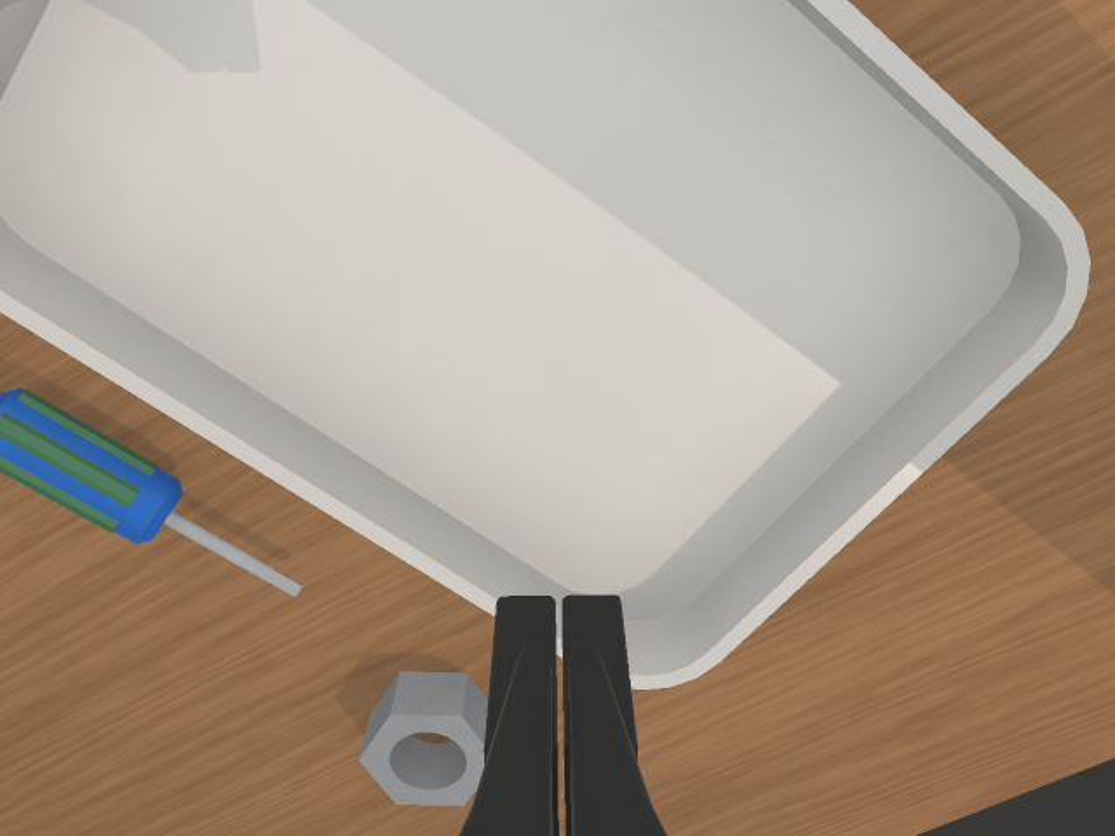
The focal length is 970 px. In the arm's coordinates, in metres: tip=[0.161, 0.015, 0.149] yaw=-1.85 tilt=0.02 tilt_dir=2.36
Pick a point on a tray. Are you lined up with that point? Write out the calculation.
Tray: pixel (535, 276)
Going straight down, the gripper lands at: (560, 300)
Error right in the image ≈ -0.006 m
Error up in the image ≈ 0.007 m
Image right, in the arm's axes = (cos(yaw), sin(yaw)) = (cos(-1.85), sin(-1.85)) = (-0.276, -0.961)
Image up, in the arm's axes = (-sin(yaw), cos(yaw)) = (0.961, -0.276)
Move = error right * image right + error up * image up = -0.006 * (-0.276, -0.961) + 0.007 * (0.961, -0.276) = (0.008, 0.004) m
Goal = tip + move = (0.161, 0.015) + (0.008, 0.004) = (0.169, 0.019) m
Distance to move = sqrt(0.008^2 + 0.004^2) = 0.009 m
Lined up (within 0.02 m)? 0.009 < 0.02, so yes
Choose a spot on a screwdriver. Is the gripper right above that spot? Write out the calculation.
Screwdriver: pixel (101, 479)
Going straight down, the gripper lands at: (560, 300)
Error right in the image ≈ -0.126 m
Error up in the image ≈ -0.044 m
Image right, in the arm's axes = (cos(yaw), sin(yaw)) = (cos(-1.85), sin(-1.85)) = (-0.276, -0.961)
Image up, in the arm's axes = (-sin(yaw), cos(yaw)) = (0.961, -0.276)
Move = error right * image right + error up * image up = -0.126 * (-0.276, -0.961) + (-0.044) * (0.961, -0.276) = (-0.008, 0.133) m
Goal = tip + move = (0.161, 0.015) + (-0.008, 0.133) = (0.153, 0.148) m
Distance to move = sqrt((-0.008)^2 + 0.133^2) = 0.133 m
Lined up (within 0.02 m)? 0.133 >= 0.02, so no
